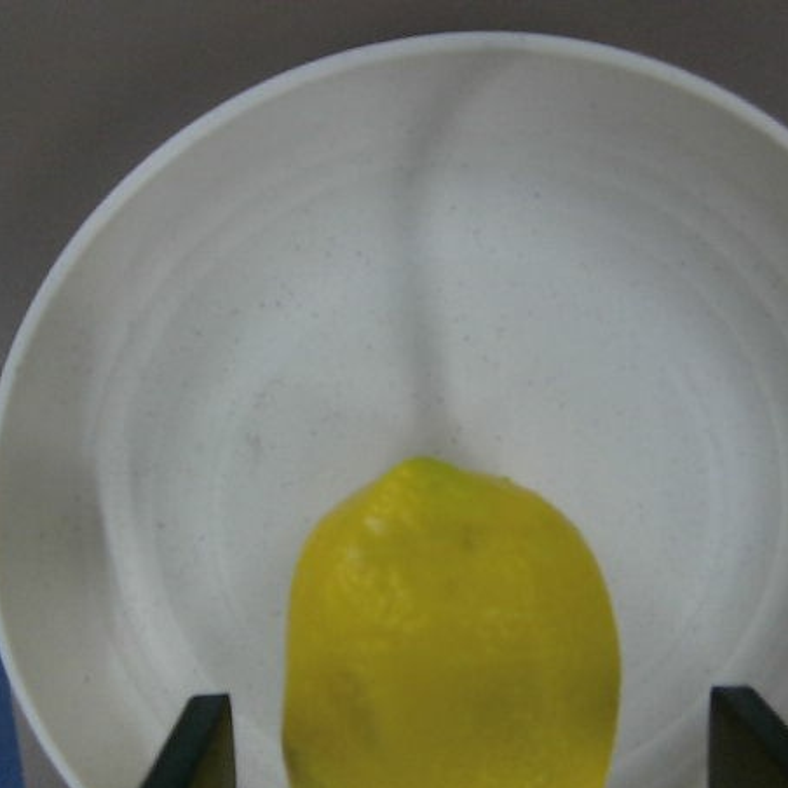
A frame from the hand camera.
- measured fingertip distance to the bowl at (x=536, y=260) (cm): 9.4
- EE-frame delta to the lemon at (x=450, y=706) (cm; use signs: + is right and up and forward): (-0.4, +1.2, -2.4)
